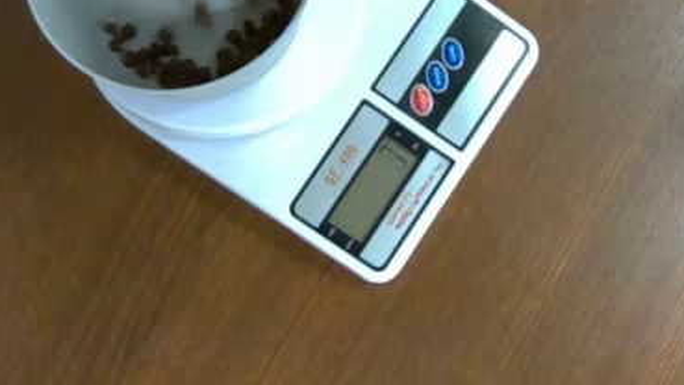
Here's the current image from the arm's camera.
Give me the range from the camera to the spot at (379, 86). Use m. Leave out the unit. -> 0.303
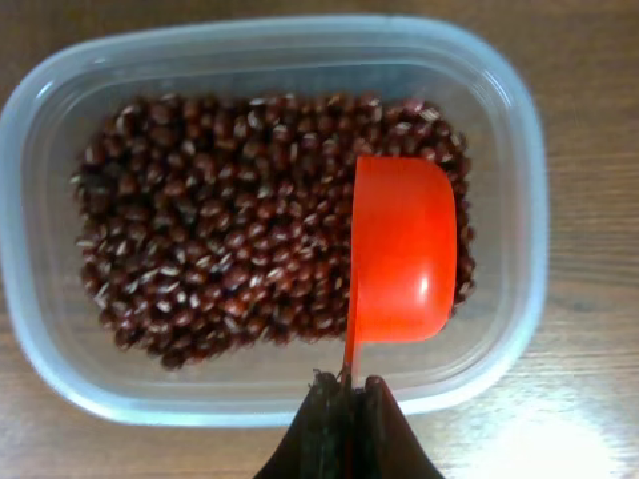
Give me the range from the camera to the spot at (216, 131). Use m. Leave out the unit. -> 0.151
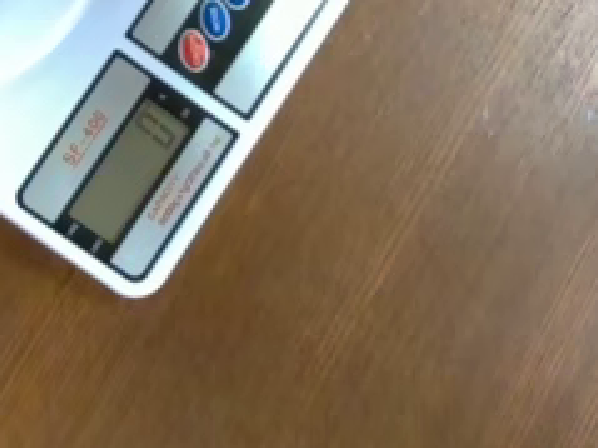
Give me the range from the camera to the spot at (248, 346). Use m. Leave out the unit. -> 0.311
